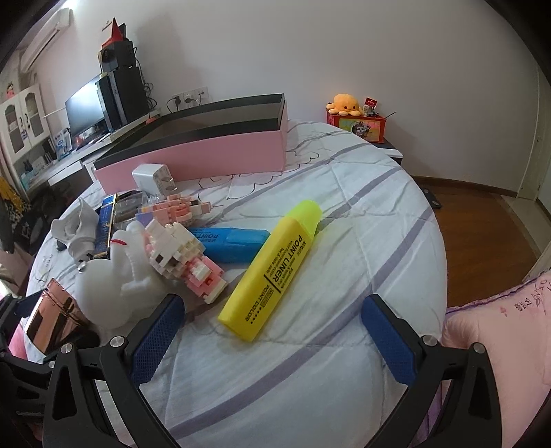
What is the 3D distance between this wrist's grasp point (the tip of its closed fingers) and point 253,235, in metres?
0.04

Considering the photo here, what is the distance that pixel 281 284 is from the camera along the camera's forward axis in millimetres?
112

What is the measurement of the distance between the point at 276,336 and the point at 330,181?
152 millimetres

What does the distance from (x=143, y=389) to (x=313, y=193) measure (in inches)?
7.54

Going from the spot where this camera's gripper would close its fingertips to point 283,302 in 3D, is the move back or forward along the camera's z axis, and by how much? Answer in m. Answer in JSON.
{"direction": "back", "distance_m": 0.018}

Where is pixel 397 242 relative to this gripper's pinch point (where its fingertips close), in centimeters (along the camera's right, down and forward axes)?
(8.7, -3.2, 0.1)

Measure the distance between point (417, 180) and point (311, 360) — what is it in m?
1.81

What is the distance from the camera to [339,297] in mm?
108

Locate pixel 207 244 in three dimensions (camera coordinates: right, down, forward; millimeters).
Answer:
(-42, 6, 134)

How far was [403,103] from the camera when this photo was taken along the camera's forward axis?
39.39 inches

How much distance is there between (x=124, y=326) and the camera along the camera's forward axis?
0.10 meters

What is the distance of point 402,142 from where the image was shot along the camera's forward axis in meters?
1.20

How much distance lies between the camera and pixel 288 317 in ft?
0.34

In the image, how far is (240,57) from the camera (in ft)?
2.96

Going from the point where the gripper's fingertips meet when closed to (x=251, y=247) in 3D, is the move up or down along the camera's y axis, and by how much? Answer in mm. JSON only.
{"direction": "up", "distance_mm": 29}

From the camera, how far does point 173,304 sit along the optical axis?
0.317 ft

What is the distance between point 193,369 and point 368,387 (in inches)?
3.31

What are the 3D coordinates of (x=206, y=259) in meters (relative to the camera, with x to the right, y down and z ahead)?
(-0.036, 0.013, 0.115)

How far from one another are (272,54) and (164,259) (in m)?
1.32

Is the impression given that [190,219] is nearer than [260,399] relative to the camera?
No

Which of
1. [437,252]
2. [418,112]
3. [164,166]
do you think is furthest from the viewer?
[418,112]

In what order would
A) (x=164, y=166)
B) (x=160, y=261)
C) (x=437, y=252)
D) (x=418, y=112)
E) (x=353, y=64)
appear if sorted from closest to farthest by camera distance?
(x=160, y=261) → (x=437, y=252) → (x=164, y=166) → (x=353, y=64) → (x=418, y=112)

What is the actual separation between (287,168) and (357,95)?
1.25m

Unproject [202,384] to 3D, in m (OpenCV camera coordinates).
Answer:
(-0.033, 0.071, 0.080)

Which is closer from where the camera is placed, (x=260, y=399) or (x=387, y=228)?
(x=260, y=399)

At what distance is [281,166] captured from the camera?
8.50 inches

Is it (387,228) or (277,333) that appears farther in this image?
(387,228)
